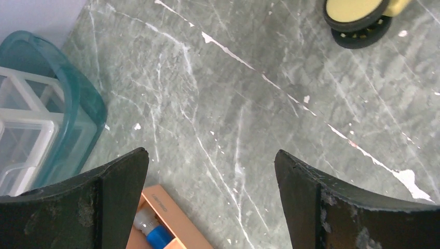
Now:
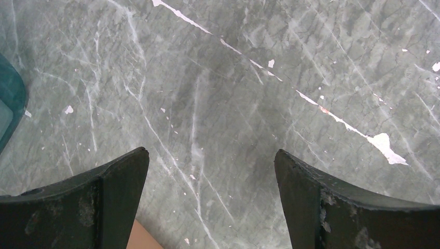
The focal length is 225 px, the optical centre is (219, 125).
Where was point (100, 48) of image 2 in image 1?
[161, 77]
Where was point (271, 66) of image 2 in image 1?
[306, 101]
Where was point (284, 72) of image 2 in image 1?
[318, 108]
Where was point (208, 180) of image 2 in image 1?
[248, 194]
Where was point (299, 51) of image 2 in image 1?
[333, 89]
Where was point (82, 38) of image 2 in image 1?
[147, 68]
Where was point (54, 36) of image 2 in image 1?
[126, 65]
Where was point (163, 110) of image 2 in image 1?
[212, 133]
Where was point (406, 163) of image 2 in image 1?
[429, 199]
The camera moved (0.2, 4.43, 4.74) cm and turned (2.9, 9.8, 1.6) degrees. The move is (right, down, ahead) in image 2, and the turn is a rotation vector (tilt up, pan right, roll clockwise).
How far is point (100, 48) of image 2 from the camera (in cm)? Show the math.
Match in image 1: (161, 77)
Lens distortion: small
Without the rotation = (161, 77) rotated by (-2.9, -9.8, -1.6) degrees = (117, 88)
Disparity in y = 88 - 48 = 40 px
Pixels from centre = 88 - 125 = -37 px
Depth = (focal length * move down - pixels from centre * move ahead) / disparity = (225 * 4.43 - (-37) * 4.74) / 40 = (996.75 - (-175.38)) / 40 = 1172.13 / 40 = 29.3 cm
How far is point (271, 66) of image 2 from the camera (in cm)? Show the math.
Match in image 1: (306, 101)
Lens distortion: small
Without the rotation = (306, 101) rotated by (-2.9, -9.8, -1.6) degrees = (263, 112)
Disparity in y = 112 - 66 = 46 px
Pixels from centre = 112 - 125 = -13 px
Depth = (focal length * move down - pixels from centre * move ahead) / disparity = (225 * 4.43 - (-13) * 4.74) / 46 = (996.75 - (-61.62)) / 46 = 1058.37 / 46 = 23.0 cm
